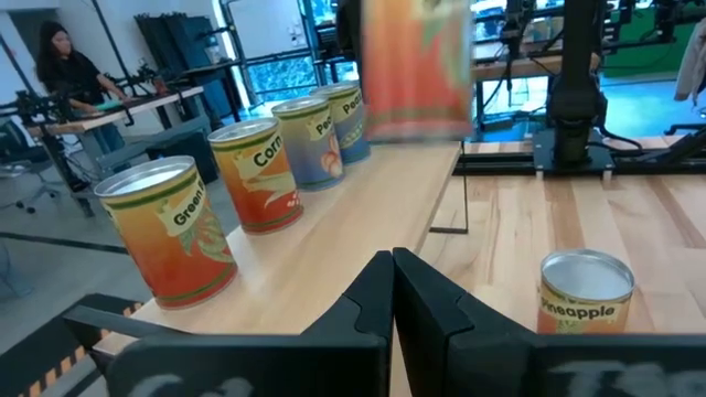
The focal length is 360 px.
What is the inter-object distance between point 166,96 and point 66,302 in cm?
182.3

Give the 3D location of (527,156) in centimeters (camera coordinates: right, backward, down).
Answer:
(34.3, -71.3, -9.2)

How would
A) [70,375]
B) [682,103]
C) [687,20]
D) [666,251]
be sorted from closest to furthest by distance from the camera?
[666,251], [687,20], [70,375], [682,103]

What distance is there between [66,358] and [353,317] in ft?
7.230

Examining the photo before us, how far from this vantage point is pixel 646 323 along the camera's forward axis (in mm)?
355

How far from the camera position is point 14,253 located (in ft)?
9.272

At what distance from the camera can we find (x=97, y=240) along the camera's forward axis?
2.766 m

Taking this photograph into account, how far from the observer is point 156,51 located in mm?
3663

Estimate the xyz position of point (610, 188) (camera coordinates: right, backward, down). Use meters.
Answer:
(0.422, -0.587, -0.023)

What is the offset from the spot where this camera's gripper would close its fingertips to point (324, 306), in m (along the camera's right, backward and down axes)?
(-0.032, -0.134, 0.052)

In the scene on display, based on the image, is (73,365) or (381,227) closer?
(381,227)

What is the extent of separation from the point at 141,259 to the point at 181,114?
3654mm

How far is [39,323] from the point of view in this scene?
76.38 inches

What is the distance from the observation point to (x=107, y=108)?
2.847 metres

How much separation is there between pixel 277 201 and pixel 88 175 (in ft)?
12.021

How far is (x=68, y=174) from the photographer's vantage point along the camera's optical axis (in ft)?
10.298

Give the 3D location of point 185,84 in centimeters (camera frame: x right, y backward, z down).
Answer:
(-167.1, -347.4, -115.0)

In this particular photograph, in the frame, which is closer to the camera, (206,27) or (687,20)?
(687,20)

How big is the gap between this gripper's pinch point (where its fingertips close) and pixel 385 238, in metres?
0.197

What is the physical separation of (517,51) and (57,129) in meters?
3.123

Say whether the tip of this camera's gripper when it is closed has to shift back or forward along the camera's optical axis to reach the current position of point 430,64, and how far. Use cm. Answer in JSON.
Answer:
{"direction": "forward", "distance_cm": 8.0}

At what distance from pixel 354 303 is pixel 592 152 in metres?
0.743

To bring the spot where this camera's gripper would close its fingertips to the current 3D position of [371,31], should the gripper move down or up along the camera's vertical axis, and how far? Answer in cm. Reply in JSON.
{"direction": "up", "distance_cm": 11.3}

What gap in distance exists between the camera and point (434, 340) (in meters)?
0.066

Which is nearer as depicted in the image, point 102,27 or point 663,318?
point 663,318

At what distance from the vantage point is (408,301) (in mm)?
83

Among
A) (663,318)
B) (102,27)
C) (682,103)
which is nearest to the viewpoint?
(663,318)
